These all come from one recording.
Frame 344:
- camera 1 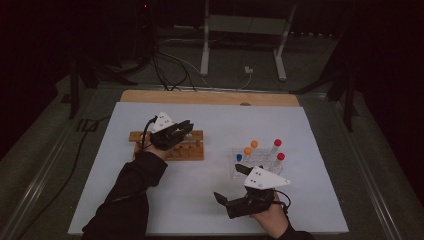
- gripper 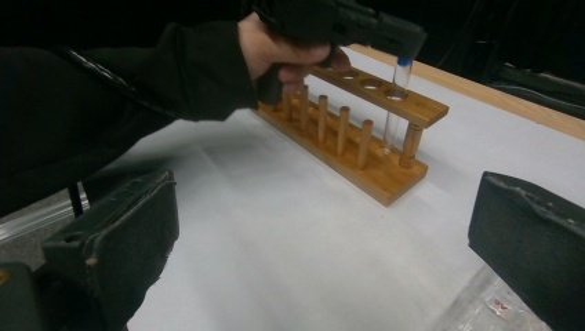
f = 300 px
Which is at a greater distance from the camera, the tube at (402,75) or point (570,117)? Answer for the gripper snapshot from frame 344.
point (570,117)
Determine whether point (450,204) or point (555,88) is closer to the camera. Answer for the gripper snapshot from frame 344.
point (450,204)
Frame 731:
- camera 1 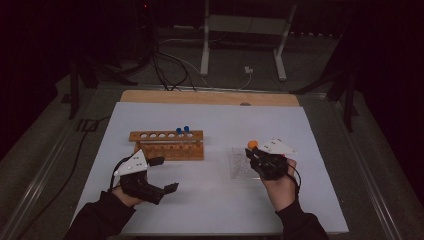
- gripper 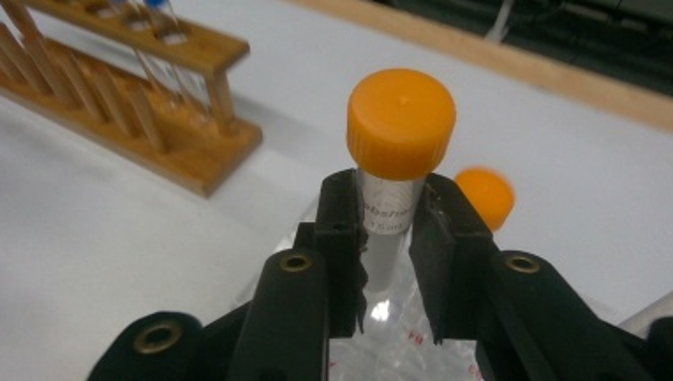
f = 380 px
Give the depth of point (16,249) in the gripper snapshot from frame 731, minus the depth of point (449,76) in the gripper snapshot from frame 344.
-31 centimeters
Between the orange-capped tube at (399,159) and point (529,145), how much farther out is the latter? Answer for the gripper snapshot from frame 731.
25 centimeters
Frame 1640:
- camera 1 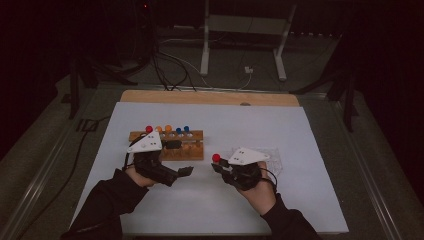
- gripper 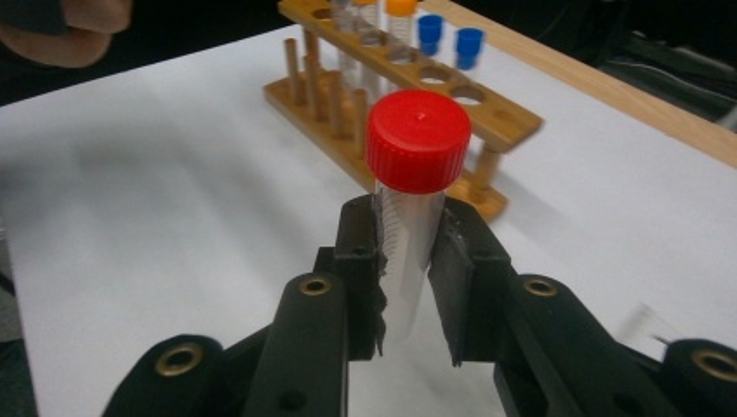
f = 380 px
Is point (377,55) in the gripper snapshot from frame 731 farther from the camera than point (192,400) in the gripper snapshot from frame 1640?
yep
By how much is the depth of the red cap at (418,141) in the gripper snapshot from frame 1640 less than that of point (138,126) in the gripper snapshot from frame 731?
23 centimeters
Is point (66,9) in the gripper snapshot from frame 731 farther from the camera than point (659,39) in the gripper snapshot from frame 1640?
nope
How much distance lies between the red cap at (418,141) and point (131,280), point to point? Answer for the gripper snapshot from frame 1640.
25 centimeters
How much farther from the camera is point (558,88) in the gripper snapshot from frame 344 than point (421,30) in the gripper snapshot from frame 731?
122 centimeters
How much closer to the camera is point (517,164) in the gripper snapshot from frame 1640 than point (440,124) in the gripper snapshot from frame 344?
7 centimeters
